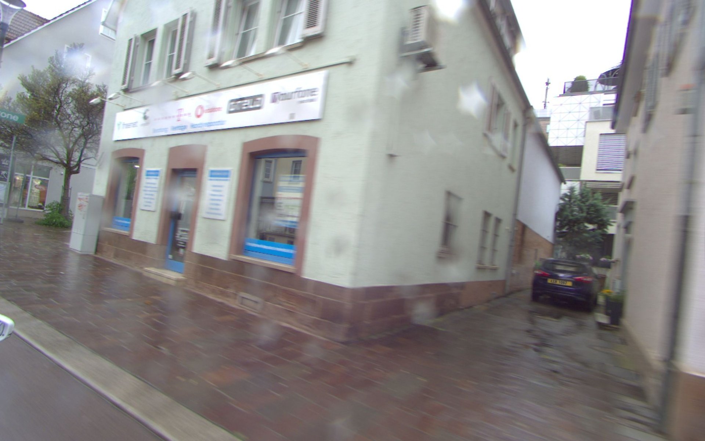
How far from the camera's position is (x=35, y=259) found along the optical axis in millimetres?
7695

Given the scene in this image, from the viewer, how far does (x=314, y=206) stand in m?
5.27

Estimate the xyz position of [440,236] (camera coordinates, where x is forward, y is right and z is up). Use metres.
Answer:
(7.07, 1.69, -0.12)

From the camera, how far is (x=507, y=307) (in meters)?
10.2

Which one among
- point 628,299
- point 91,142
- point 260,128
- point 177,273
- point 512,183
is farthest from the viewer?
point 91,142

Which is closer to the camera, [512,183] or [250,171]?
[250,171]

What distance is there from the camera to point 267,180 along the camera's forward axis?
12.8 m

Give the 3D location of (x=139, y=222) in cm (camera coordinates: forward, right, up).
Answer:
(823, -488, 18)

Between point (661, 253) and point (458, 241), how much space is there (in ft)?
11.6

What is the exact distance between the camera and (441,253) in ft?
24.7

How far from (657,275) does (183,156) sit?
832 centimetres

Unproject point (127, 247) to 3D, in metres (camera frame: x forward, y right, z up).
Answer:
(8.42, -5.27, -0.37)

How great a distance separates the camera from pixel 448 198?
24.7 ft

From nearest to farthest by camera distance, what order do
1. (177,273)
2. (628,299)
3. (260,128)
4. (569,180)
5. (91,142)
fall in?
(260,128), (177,273), (628,299), (91,142), (569,180)

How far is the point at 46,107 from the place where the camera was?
45.1ft

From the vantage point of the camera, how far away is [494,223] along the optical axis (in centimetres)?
1021

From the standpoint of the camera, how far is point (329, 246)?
5.04 metres

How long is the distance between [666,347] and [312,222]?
14.8ft

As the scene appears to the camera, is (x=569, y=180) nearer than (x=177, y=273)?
No

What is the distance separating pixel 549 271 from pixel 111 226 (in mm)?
12893

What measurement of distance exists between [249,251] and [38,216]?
1814cm

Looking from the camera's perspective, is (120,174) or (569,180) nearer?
(120,174)

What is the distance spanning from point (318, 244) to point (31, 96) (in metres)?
16.9
